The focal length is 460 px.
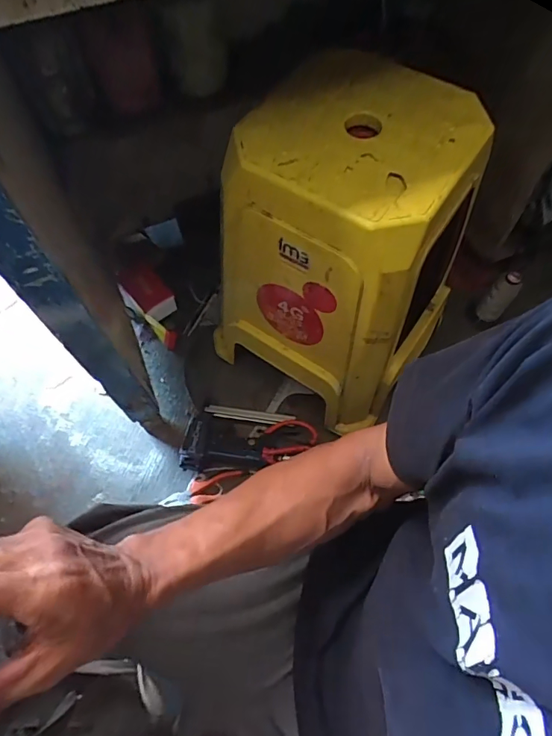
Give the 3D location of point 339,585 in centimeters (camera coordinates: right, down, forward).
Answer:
(6.6, 22.8, 47.9)

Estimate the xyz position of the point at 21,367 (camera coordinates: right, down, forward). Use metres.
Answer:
(-0.595, -0.001, 1.065)

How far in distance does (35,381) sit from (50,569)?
3.078 ft

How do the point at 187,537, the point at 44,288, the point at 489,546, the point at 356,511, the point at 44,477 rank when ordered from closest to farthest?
the point at 489,546 → the point at 187,537 → the point at 356,511 → the point at 44,288 → the point at 44,477

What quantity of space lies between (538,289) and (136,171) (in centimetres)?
92.5

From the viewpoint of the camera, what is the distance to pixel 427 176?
1.688ft

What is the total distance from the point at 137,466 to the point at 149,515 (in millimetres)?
326

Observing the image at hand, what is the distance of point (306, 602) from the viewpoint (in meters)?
0.504

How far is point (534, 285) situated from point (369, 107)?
731mm

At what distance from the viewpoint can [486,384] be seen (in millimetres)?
286

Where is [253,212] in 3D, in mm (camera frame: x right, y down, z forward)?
(-28, -192, 562)

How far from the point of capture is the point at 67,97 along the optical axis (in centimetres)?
66.1

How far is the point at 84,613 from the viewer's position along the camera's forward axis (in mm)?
264

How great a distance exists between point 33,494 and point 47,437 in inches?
4.16

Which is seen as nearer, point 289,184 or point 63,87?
point 289,184

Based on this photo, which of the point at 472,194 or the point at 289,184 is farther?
the point at 472,194

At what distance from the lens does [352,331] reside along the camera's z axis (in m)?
0.624

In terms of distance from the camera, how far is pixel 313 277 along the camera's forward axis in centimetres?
58.5

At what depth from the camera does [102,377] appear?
2.174ft

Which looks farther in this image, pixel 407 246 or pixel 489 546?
pixel 407 246

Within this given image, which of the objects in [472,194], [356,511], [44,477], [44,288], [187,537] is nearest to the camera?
[187,537]

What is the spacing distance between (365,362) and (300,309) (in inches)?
5.00

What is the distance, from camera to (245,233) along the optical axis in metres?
0.610
